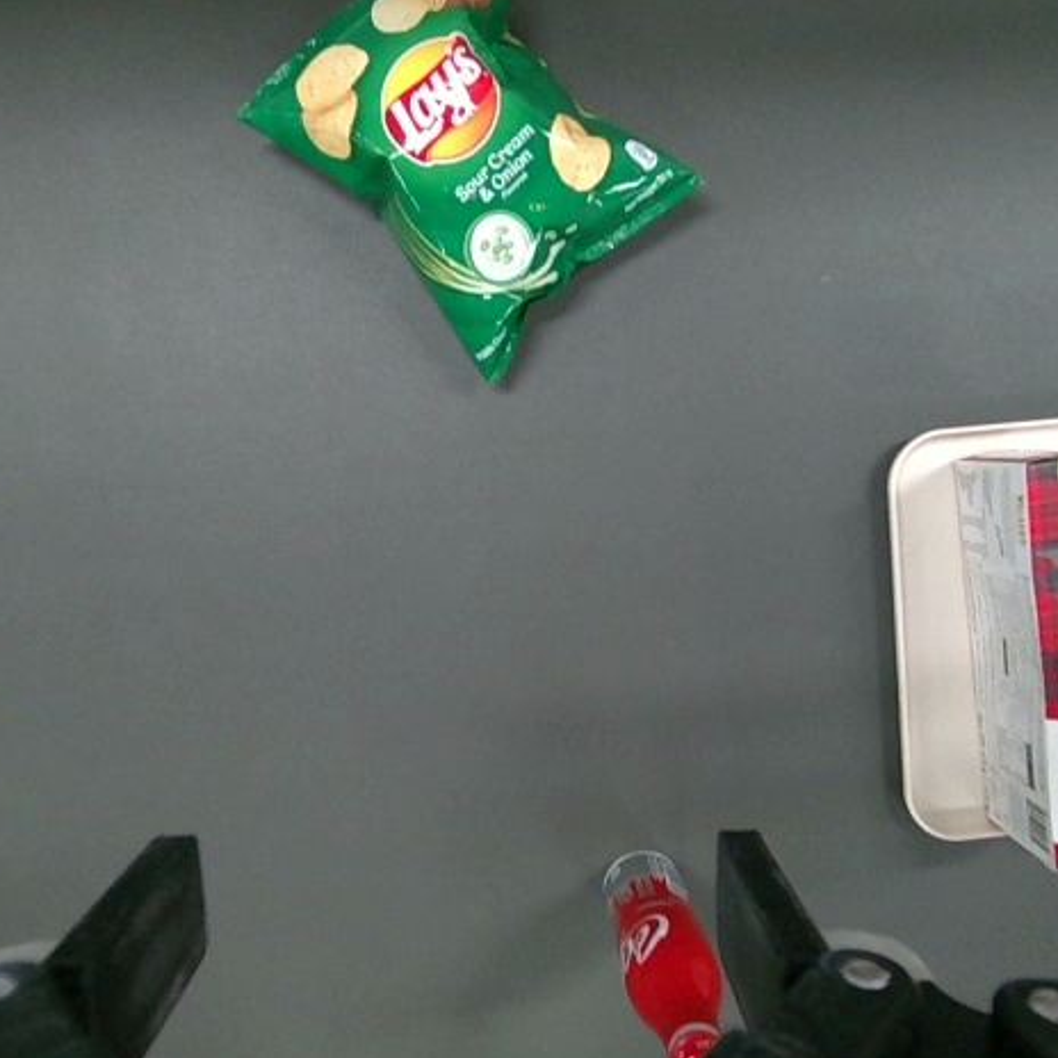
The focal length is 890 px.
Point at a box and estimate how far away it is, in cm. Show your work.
Location: (1024, 505)
Edge pixels: (1025, 455), (1053, 869)
Span in the image = sqrt((1053 - 1025)^2 + (869 - 455)^2) = 415 px
Actual span: about 23.6 cm
Depth = focal length * actual span / span in the image = 890 * 23.6 / 415 = 50.6 cm
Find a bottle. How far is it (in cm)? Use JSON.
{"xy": [671, 963], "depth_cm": 46.0}
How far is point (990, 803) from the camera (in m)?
0.569
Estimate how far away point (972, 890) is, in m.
0.584
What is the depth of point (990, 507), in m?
0.521
